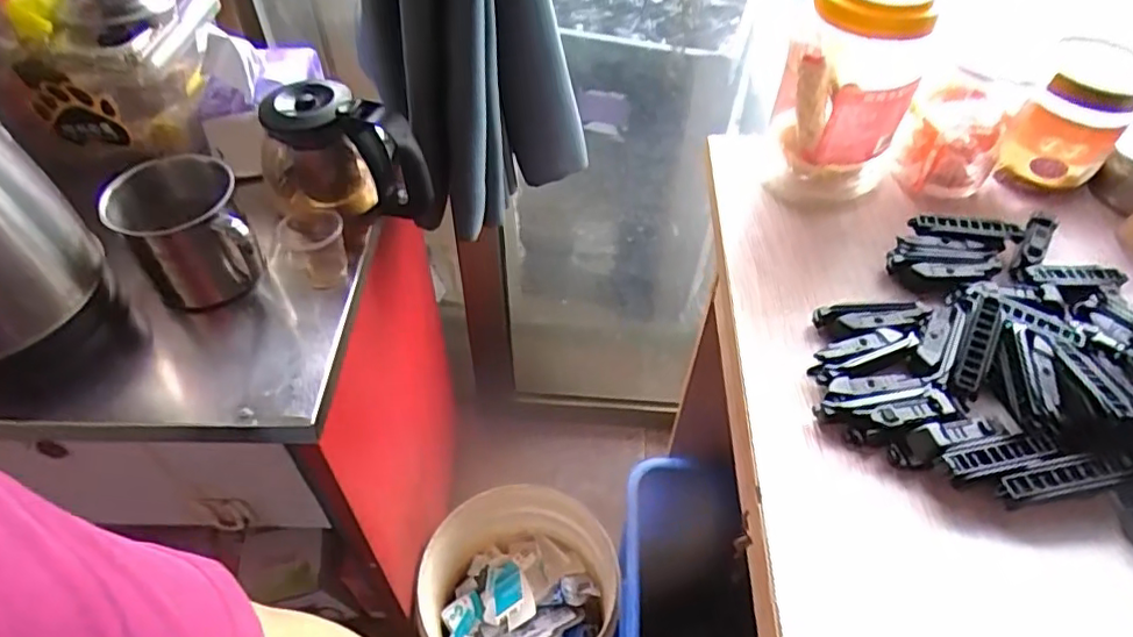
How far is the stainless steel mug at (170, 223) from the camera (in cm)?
56.7
